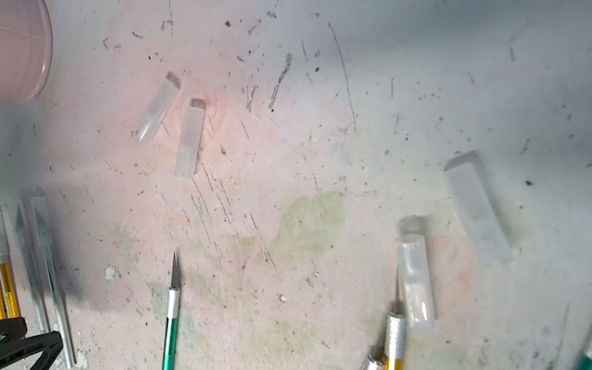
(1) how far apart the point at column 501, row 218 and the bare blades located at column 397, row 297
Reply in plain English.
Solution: They're about 5.5 centimeters apart.
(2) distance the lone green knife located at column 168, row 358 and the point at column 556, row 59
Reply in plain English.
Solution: Straight line: 25.7 centimeters.
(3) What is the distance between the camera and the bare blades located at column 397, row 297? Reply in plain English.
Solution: 18.8 centimeters or so.
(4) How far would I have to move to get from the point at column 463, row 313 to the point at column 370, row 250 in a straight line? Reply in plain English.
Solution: Around 4.6 centimeters.
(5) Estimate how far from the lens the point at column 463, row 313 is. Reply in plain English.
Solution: Approximately 18.0 centimeters.
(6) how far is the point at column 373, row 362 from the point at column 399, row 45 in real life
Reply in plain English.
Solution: Close to 14.2 centimeters.
